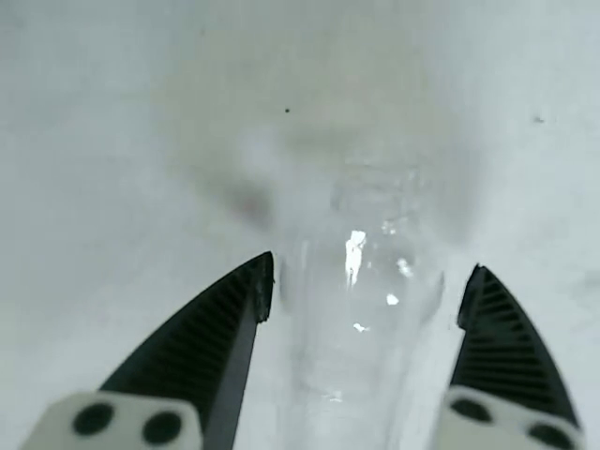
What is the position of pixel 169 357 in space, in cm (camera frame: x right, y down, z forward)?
(-3.0, 2.8, 9.1)

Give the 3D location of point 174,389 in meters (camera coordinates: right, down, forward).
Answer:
(-0.026, 0.032, 0.083)

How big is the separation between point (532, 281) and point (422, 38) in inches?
3.43

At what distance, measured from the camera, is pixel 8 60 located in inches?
5.36

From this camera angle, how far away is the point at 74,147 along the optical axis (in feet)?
0.477

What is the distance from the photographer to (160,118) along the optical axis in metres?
0.138

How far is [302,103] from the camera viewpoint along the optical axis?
13.0 centimetres

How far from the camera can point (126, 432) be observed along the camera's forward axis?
0.226 ft

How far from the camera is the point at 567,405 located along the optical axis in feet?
0.252

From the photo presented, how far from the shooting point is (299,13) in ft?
0.387

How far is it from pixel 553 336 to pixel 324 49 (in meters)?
0.125

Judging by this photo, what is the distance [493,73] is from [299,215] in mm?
72

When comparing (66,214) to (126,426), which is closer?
(126,426)

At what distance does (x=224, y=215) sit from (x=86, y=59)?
65 mm

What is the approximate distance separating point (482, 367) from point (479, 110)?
0.236 feet

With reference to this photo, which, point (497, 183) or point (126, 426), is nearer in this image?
point (126, 426)

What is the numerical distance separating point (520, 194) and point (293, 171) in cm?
7.1

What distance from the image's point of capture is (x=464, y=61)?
117 mm

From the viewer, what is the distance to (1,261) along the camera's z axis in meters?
0.167

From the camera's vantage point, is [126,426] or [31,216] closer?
[126,426]

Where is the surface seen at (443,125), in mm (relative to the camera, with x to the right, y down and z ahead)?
(39, -30, 125)
